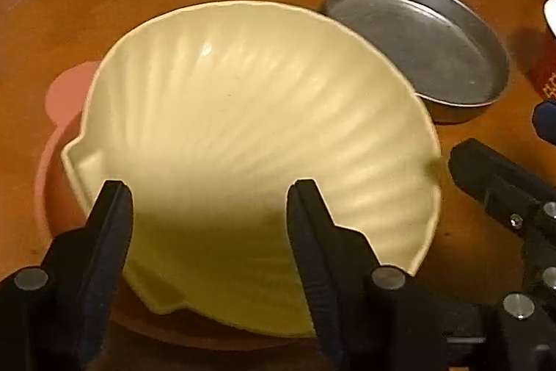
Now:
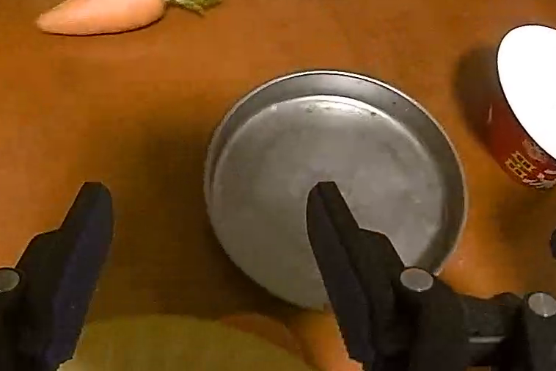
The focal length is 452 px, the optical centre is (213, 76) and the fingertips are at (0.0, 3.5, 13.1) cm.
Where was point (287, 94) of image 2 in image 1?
out of view
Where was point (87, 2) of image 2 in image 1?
out of view
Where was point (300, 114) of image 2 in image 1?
[395, 8]
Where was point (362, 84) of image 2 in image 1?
[444, 0]
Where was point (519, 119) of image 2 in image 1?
out of view
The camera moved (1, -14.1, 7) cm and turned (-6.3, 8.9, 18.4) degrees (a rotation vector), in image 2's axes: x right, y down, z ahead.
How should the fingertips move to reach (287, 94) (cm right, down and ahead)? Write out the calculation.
In image 1: out of view, so can't triangulate
Depth ≈ 25.4 cm
Right of the camera = (x - centre x) * depth / focal length = (287 - 213) * 25.4 / 452 = 4.2 cm
Down from the camera = (y - centre y) * depth / focal length = (94 - 76) * 25.4 / 452 = 1.0 cm
From the fingertips = (right, down, depth) - fingertips = (4.2, 1.0, 25.4) - (0.0, 3.5, 13.1) = (4.2, -2.5, 12.3) cm
If I closed now, would that point be between the fingertips? no
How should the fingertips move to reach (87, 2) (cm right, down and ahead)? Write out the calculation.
In image 1: out of view, so can't triangulate
Depth ≈ 28.4 cm
Right of the camera ≈ -8.2 cm
Down from the camera ≈ -4.8 cm
From the fingertips = (right, down, depth) - fingertips = (-8.2, -4.8, 28.4) - (0.0, 3.5, 13.1) = (-8.2, -8.3, 15.3) cm
If I closed now, would that point be between the fingertips? no
